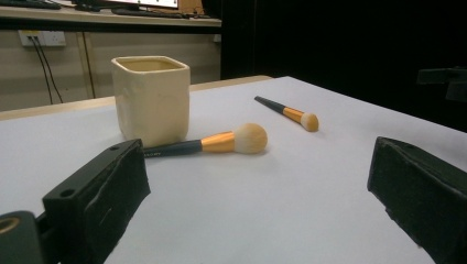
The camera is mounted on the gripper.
Is it the cup at pixel (150, 77) or the gold ferrule at pixel (218, 143) that's closer to the camera?

the cup

Measure the width of the cup at pixel (150, 77) from the image. No need to be exact. Spell it out.

nine centimetres

For the gold ferrule at pixel (218, 143), is its width over 1 centimetre? Write 1 for yes and 0 for no.

1

